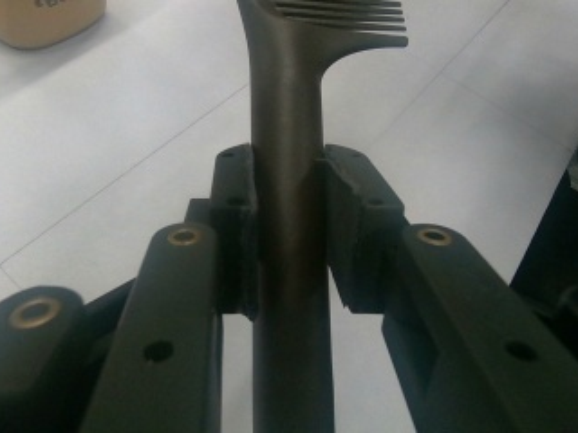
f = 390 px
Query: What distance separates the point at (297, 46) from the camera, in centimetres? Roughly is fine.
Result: 10 cm
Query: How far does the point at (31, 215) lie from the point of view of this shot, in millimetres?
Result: 193 mm
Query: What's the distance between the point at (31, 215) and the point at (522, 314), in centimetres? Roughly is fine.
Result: 21 cm
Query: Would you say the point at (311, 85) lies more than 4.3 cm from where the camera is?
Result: Yes
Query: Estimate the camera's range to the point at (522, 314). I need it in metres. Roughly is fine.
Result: 0.06 m
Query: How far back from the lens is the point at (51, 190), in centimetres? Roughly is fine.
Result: 20 cm
